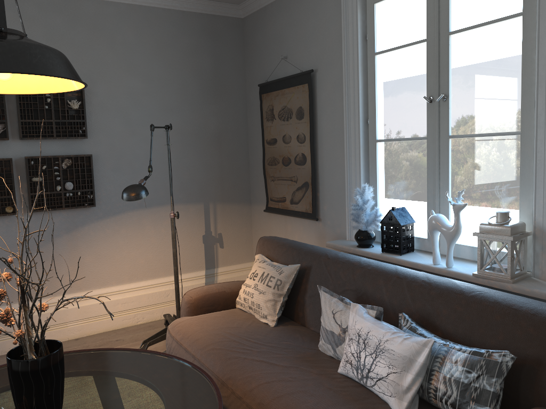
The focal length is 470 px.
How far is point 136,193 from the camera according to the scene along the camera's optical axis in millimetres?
2607

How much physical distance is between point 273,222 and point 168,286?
1081 millimetres

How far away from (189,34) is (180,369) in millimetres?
3014

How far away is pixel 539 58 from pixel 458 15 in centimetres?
57

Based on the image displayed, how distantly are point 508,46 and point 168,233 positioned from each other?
2.95m

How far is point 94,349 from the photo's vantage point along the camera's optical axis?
7.54 ft

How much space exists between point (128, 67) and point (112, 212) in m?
1.19

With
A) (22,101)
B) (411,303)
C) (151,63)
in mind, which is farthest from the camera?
(151,63)

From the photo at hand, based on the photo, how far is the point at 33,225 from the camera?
3.57 meters

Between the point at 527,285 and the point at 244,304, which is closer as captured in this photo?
the point at 527,285

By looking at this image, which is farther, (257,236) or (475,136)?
(257,236)

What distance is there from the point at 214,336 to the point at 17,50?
1.70 metres

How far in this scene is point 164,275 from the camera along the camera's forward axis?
414cm

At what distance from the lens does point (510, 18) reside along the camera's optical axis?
228cm

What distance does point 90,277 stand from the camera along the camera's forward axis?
12.5 feet

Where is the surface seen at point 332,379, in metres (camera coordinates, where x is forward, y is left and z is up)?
(2.01, -0.25, -0.76)

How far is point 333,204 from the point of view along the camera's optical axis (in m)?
3.48

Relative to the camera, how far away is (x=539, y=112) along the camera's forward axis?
2143 mm

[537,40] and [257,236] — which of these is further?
[257,236]

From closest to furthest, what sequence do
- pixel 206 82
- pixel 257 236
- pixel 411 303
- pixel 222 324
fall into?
pixel 411 303
pixel 222 324
pixel 206 82
pixel 257 236

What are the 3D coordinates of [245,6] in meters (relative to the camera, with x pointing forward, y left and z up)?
(4.21, 0.24, 1.74)

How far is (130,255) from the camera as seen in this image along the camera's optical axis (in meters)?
3.97

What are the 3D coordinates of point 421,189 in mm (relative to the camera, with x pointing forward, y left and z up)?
(2832, -889, 73)
